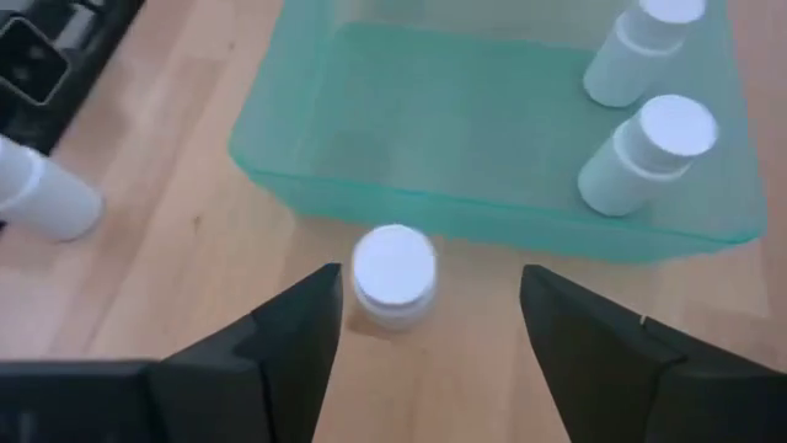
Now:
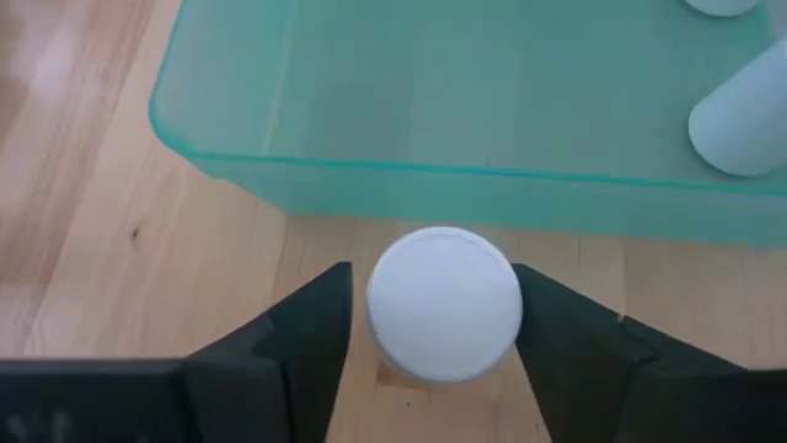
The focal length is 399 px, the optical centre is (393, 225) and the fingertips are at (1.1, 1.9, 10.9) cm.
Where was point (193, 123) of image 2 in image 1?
[252, 150]
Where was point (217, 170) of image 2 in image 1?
[262, 182]
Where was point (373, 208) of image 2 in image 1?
[357, 214]
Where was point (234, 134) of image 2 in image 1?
[274, 158]
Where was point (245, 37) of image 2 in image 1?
[287, 98]
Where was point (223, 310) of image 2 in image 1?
[247, 285]
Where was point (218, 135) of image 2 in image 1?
[264, 158]
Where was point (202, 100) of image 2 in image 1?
[259, 137]
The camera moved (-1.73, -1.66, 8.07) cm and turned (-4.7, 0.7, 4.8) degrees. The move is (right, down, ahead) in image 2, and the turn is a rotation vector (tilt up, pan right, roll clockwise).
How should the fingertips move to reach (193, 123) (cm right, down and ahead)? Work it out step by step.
In image 1: (252, 150)
Lens distortion: small
With the camera's turn undone = (252, 150) rotated by (4.7, -0.7, -4.8) degrees = (237, 128)
Disparity in x = 237 - 193 = 44 px
Pixels from centre = 237 - 393 = -156 px
Depth = (focal length × move right - pixels from centre × move ahead) / disparity = (399 × (-1.73) - (-156) × 8.07) / 44 = (-690.27 - (-1258.92)) / 44 = 568.65 / 44 = 12.9 cm
Right of the camera = (x - centre x) × depth / focal length = (193 - 393) × 12.9 / 399 = -6.5 cm
Down from the camera = (y - centre y) × depth / focal length = (123 - 225) × 12.9 / 399 = -3.3 cm
From the fingertips = (right, down, depth) - fingertips = (-6.5, -3.3, 12.9) - (1.1, 1.9, 10.9) = (-7.6, -5.2, 2.0) cm
Would closing now pinch that exact spot? no
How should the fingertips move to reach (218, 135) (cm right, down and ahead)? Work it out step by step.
In image 1: (264, 158)
Lens distortion: small
With the camera's turn undone = (264, 158) rotated by (4.7, -0.7, -4.8) degrees = (250, 135)
Disparity in x = 250 - 218 = 32 px
Pixels from centre = 250 - 393 = -143 px
Depth = (focal length × move right - pixels from centre × move ahead) / disparity = (399 × (-1.73) - (-143) × 8.07) / 32 = (-690.27 - (-1154.01)) / 32 = 463.74 / 32 = 14.5 cm
Right of the camera = (x - centre x) × depth / focal length = (218 - 393) × 14.5 / 399 = -6.4 cm
Down from the camera = (y - centre y) × depth / focal length = (135 - 225) × 14.5 / 399 = -3.3 cm
From the fingertips = (right, down, depth) - fingertips = (-6.4, -3.3, 14.5) - (1.1, 1.9, 10.9) = (-7.5, -5.2, 3.6) cm
Would closing now pinch that exact spot? no
